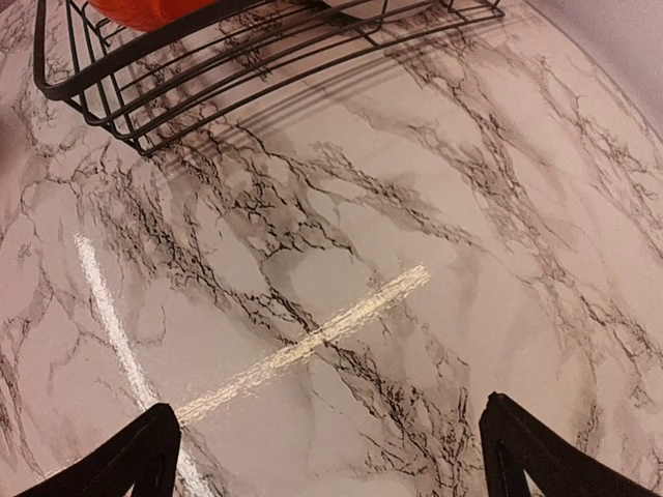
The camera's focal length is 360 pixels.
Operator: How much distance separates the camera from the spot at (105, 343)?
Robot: About 7.6 in from the camera.
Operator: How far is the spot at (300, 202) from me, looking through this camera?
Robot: It's about 8.7 in away.
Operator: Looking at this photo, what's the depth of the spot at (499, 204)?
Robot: Around 8.6 in.
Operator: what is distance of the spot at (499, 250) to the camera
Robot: Somewhere near 8.3 in.
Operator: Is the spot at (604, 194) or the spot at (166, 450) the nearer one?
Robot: Should be the spot at (166, 450).
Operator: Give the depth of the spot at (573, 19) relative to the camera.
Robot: Roughly 11.2 in from the viewpoint.
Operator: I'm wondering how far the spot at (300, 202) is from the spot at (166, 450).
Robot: Around 6.5 in.
